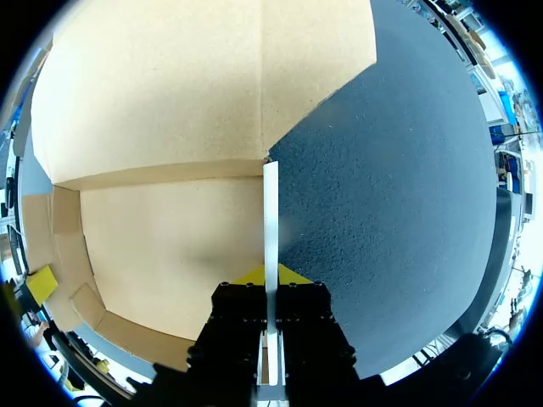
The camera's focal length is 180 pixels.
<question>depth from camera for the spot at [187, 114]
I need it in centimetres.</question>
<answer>Approx. 9.1cm.</answer>
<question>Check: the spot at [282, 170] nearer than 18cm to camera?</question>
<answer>Yes.</answer>
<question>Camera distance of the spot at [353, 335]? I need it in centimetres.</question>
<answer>Approx. 12.1cm.</answer>
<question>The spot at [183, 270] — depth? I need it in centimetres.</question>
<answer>Approx. 10.5cm.</answer>
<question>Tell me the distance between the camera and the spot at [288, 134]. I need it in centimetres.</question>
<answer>Approx. 10.7cm.</answer>
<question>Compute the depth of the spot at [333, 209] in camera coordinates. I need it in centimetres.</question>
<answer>Approx. 11.1cm.</answer>
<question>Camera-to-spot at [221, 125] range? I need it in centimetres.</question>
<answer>Approx. 9.6cm.</answer>
